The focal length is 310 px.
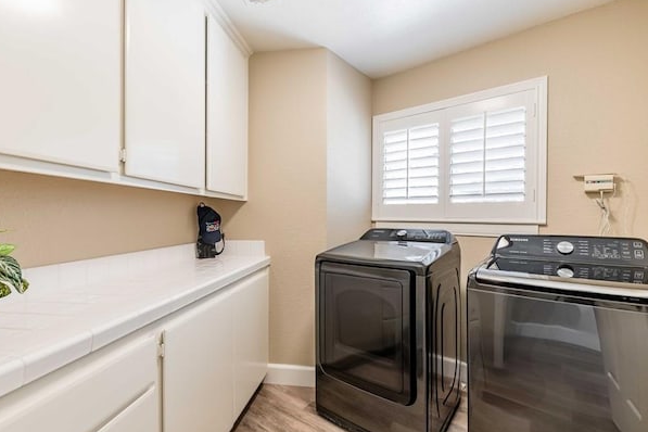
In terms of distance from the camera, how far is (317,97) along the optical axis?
2247 millimetres

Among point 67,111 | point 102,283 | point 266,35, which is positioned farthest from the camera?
point 266,35

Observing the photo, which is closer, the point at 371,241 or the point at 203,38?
the point at 203,38

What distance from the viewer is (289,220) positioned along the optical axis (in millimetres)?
2268

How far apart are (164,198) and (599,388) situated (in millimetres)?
2198

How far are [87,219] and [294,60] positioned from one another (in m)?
1.71

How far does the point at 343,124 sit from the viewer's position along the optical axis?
2.42 m

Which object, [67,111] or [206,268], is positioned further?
[206,268]

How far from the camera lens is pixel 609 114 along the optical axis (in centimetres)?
182

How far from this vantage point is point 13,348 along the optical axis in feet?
2.20

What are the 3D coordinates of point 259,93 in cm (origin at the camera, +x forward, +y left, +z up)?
(233, 48, 91)

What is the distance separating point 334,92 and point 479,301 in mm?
1727

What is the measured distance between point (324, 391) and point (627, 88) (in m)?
2.44

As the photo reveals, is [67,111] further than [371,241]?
No

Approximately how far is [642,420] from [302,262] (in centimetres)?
175

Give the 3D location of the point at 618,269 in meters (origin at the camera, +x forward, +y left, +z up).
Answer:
(1.35, -1.26, -0.23)

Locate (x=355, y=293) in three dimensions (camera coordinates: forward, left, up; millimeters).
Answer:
(1679, -170, -423)

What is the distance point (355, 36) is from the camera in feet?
7.06

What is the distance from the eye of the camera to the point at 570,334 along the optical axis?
1135 mm

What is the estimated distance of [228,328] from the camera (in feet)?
5.12

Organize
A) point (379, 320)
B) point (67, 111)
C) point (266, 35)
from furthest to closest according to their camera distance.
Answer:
point (266, 35)
point (379, 320)
point (67, 111)

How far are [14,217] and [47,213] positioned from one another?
109 mm

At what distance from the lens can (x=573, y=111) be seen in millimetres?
1929
